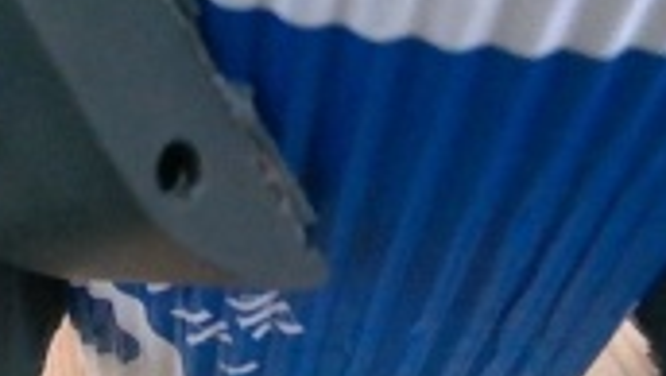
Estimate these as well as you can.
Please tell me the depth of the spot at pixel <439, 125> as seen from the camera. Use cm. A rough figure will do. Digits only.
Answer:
5
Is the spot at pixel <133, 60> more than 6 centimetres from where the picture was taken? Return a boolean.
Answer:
false
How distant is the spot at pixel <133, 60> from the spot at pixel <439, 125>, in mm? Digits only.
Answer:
18
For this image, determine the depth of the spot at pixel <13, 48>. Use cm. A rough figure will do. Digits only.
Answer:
4
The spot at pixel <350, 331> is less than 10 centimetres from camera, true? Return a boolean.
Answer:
true
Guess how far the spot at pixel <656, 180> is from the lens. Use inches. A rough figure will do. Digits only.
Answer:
2
